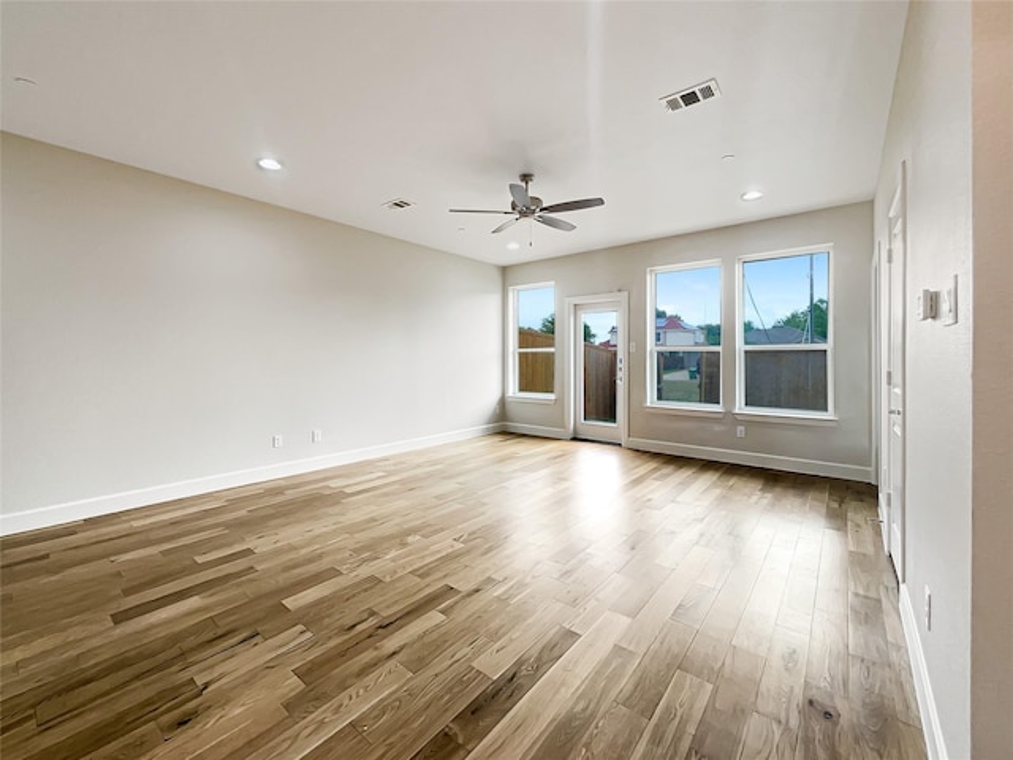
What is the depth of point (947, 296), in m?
1.23
